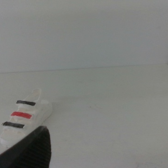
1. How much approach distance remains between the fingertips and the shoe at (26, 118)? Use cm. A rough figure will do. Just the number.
23
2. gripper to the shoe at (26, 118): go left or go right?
left
